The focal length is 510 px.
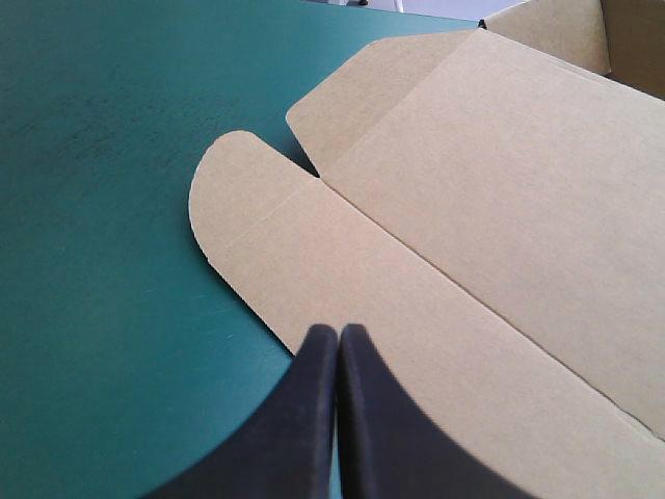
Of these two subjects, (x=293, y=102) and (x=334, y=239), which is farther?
(x=293, y=102)

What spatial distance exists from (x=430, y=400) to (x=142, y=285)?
0.193 meters

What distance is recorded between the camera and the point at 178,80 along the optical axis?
52.6cm

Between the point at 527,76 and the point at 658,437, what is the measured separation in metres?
0.251

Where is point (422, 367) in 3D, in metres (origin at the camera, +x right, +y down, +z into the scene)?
(0.053, 0.082, 0.299)

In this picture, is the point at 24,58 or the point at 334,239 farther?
the point at 24,58

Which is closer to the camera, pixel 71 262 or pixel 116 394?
pixel 116 394

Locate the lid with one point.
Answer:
(498, 197)

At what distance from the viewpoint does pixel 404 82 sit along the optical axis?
42.9 centimetres

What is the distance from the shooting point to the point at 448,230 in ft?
1.141

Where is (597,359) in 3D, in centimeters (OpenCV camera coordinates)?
(14.3, 7.2, 27.8)

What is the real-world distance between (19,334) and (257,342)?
139mm

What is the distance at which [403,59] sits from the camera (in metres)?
0.446

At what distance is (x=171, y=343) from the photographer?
30.4 cm

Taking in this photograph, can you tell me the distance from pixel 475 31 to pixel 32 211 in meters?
0.371

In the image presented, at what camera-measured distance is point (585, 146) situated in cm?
34.0

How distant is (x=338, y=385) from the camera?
9.8 centimetres

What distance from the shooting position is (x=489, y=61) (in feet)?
1.322
